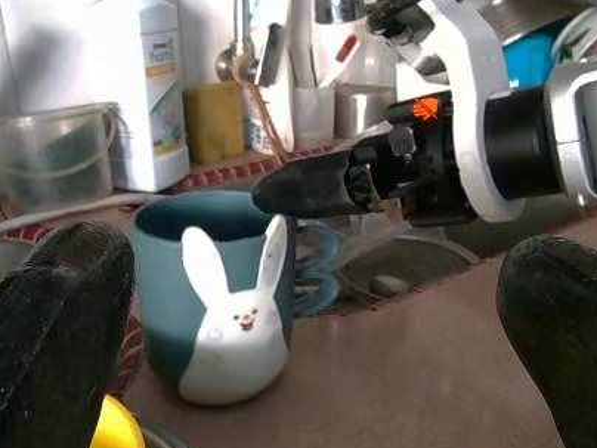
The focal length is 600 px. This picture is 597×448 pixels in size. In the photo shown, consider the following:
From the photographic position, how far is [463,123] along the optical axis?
0.252 m

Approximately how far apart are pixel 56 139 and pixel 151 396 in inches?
12.13

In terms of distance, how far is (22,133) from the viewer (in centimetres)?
52.0

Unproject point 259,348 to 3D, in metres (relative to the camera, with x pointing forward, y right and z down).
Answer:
(0.298, -0.020, 0.062)

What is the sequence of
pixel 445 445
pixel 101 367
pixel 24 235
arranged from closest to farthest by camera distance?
pixel 101 367 → pixel 445 445 → pixel 24 235

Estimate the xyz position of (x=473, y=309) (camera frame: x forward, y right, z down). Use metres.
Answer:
(0.399, 0.116, 0.056)

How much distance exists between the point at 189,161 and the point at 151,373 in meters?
0.422

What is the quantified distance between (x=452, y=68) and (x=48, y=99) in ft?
1.660

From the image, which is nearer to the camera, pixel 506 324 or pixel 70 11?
pixel 506 324

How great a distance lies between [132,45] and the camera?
1.874 feet

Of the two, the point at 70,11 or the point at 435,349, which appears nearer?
the point at 435,349

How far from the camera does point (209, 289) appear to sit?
27.5 centimetres

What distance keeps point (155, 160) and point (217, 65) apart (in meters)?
0.184

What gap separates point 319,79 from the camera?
0.787 m

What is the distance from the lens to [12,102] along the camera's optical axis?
0.607 metres

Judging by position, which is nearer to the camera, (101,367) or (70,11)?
(101,367)

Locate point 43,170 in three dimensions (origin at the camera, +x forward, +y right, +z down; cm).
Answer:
(53.4, -23.3, -4.9)

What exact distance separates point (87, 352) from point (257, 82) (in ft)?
2.066

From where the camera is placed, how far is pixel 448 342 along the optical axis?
0.363 m

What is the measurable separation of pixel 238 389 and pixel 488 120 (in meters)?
0.177

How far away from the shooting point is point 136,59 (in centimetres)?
57.6

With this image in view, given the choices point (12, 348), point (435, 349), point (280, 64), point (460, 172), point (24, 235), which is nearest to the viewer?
point (12, 348)

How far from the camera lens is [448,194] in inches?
10.38
